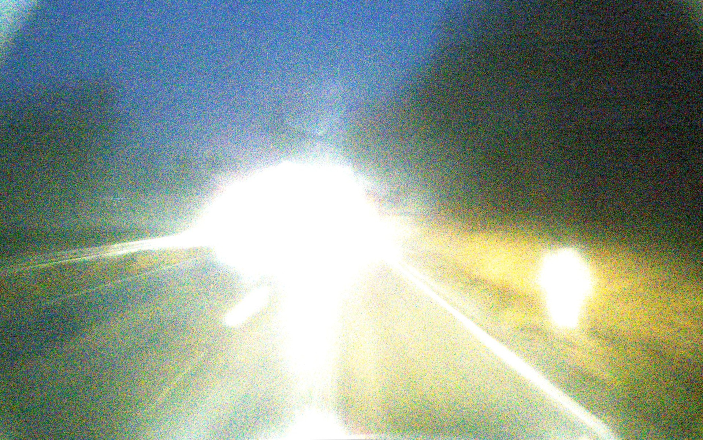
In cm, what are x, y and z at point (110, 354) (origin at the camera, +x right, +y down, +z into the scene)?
(-275, 146, 658)

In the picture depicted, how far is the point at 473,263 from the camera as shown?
1620 cm

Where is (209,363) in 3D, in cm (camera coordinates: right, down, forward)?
(-155, 147, 620)

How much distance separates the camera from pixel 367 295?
11665 millimetres

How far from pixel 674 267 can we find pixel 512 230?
958 centimetres

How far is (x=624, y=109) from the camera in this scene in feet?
58.7

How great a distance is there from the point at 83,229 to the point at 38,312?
62.8 ft

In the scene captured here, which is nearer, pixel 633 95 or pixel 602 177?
pixel 602 177

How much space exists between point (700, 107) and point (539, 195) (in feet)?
24.4

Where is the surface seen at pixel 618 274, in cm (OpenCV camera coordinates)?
(398, 84, 898)

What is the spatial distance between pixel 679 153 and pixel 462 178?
19.5 meters

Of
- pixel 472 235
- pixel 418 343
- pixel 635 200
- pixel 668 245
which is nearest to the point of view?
pixel 418 343

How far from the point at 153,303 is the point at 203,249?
1551 centimetres

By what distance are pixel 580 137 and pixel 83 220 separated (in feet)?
71.4

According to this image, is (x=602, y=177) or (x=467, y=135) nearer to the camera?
(x=602, y=177)

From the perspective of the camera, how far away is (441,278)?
14.6 metres

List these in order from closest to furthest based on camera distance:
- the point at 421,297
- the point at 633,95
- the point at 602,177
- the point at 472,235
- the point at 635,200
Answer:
the point at 421,297
the point at 635,200
the point at 602,177
the point at 633,95
the point at 472,235

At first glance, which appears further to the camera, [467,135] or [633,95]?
[467,135]

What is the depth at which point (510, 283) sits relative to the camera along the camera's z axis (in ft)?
40.6

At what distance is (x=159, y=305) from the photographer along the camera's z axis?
395 inches

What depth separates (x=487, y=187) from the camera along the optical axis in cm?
2807

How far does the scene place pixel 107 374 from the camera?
5.77m

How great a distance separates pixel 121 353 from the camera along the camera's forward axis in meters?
6.65
